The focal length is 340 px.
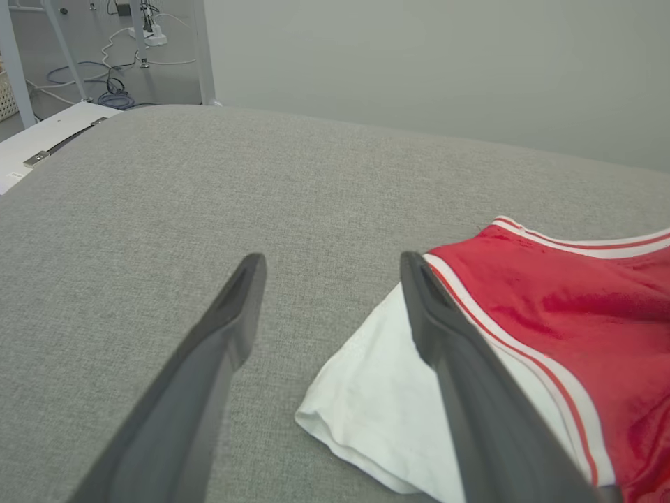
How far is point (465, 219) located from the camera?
0.28 meters

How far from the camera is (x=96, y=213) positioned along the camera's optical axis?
0.25m

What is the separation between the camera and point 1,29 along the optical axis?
68.8 centimetres

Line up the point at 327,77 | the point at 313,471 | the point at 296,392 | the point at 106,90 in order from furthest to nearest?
the point at 106,90 > the point at 327,77 > the point at 296,392 > the point at 313,471

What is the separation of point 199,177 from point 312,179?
0.10m

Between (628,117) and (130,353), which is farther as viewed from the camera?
(628,117)

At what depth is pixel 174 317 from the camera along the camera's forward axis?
198mm

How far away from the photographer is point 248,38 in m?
0.56

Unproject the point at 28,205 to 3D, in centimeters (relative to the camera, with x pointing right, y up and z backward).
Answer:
(-25.0, 3.7, -25.9)

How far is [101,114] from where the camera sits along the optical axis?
2.359 feet

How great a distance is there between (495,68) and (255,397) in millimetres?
603

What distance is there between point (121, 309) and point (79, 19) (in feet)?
7.73

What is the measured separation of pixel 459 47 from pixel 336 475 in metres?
0.60

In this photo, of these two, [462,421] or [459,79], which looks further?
[459,79]

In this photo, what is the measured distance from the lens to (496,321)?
212 millimetres

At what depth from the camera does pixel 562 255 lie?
0.817 feet

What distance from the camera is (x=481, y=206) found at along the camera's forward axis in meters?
0.30

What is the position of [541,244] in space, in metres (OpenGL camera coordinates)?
(0.153, 0.005, -0.257)

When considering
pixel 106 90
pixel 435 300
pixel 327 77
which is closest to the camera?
pixel 435 300

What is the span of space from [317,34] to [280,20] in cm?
6.3

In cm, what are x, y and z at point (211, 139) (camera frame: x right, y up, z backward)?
(-12.6, 11.4, -33.7)

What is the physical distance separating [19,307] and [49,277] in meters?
0.02

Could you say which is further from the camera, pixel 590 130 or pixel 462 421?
pixel 590 130
